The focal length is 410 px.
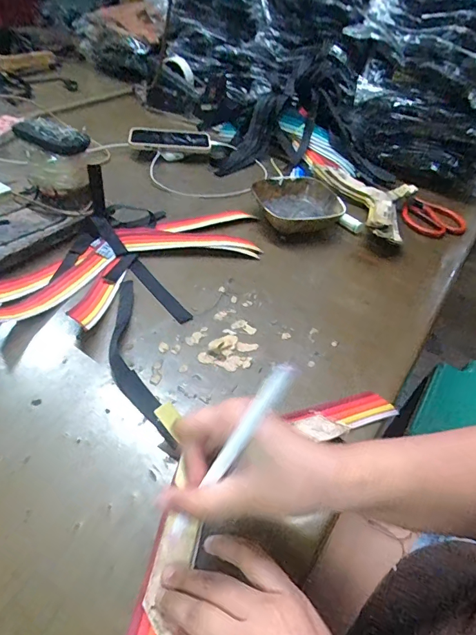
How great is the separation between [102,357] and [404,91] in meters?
0.658

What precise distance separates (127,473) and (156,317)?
0.187 m

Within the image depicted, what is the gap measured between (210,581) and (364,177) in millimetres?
725

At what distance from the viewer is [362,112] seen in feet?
2.512

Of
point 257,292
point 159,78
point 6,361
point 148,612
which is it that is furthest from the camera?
point 159,78

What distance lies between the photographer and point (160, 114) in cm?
96.6

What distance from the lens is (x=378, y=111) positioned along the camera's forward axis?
74.8 centimetres

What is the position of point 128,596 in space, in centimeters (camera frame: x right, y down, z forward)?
(-7.4, 18.9, 28.0)

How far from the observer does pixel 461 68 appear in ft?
2.045

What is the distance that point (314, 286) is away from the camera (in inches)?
21.61

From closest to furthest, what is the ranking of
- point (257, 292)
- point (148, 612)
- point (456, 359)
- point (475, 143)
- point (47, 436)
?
point (148, 612)
point (47, 436)
point (257, 292)
point (475, 143)
point (456, 359)

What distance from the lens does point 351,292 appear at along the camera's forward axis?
1.806ft

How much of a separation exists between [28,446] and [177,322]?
7.62 inches

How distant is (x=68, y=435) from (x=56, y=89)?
0.983 meters

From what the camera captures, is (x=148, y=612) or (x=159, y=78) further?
(x=159, y=78)

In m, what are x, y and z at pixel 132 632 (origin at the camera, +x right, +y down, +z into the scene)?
(-0.067, 0.200, 0.263)

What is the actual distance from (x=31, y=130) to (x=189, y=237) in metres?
0.237

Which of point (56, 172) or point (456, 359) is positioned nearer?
point (56, 172)

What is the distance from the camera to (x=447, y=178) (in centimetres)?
78.9

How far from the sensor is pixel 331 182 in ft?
2.394

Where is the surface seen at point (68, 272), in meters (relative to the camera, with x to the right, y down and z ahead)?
(-0.214, -0.057, 0.521)

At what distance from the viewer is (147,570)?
29.1cm

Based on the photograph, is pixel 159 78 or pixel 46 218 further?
pixel 159 78
